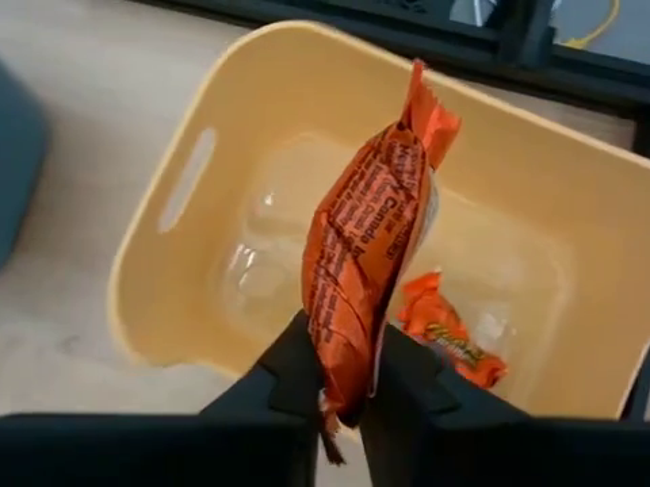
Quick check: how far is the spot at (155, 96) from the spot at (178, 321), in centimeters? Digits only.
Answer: 13.5
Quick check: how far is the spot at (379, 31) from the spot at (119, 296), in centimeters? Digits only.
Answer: 18.1
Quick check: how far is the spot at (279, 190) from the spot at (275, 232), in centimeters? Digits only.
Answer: 2.3
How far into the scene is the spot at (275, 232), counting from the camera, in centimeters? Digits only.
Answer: 23.3
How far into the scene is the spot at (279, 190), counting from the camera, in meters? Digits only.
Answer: 0.236
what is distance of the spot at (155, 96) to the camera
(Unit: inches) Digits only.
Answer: 9.7
